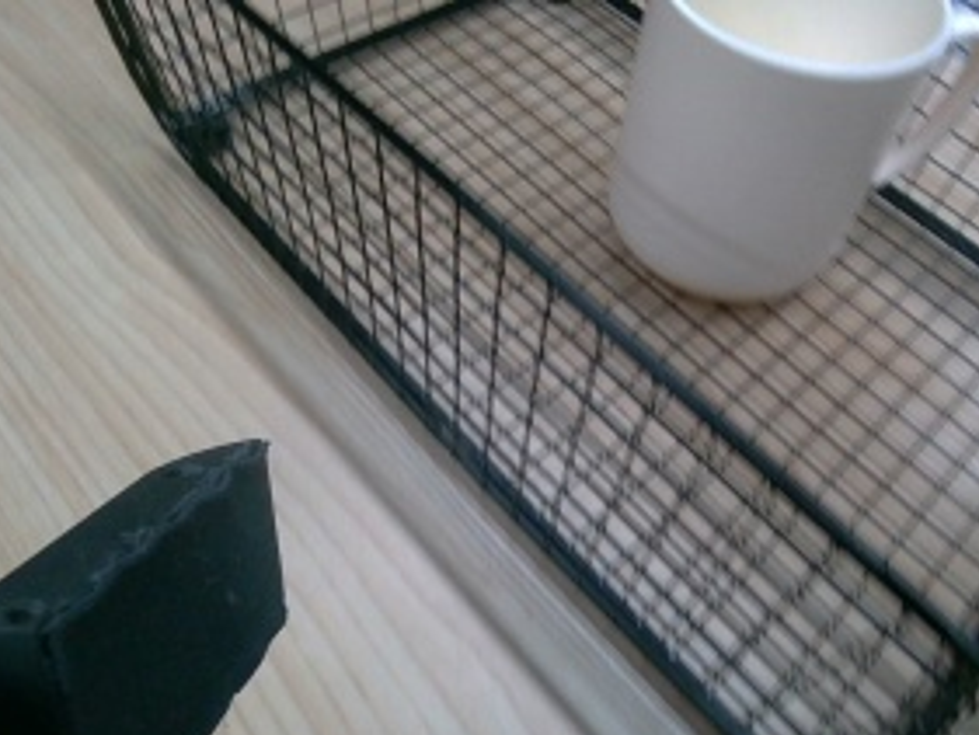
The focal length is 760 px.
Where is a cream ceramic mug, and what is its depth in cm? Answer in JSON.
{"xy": [775, 85], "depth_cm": 19.4}
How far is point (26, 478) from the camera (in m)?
0.212
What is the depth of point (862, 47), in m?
0.233
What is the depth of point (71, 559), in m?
0.062
